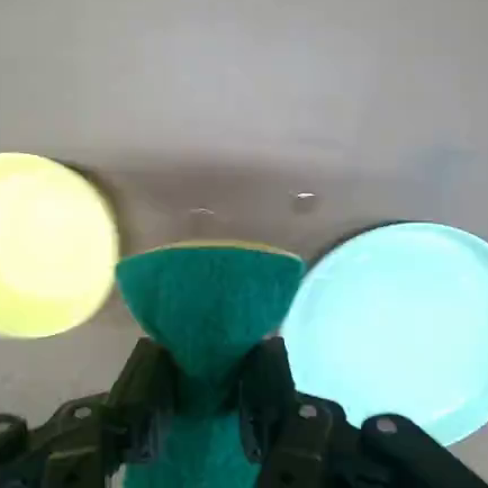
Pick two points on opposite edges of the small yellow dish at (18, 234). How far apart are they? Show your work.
Real span ~ 11.9 cm
Edges: (17, 153), (17, 336)
Span in the image = 336 - 153 = 183 px
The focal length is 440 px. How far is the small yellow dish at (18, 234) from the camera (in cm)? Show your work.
Distance from the camera = focal length * real span / span in the image = 440 * 11.9 / 183 = 28.6 cm
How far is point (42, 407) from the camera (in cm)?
34.0
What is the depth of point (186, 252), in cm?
13.0
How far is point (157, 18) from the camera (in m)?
0.282
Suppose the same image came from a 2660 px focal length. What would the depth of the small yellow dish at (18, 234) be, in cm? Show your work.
Distance from the camera = focal length * real span / span in the image = 2660 * 11.9 / 183 = 173.0 cm
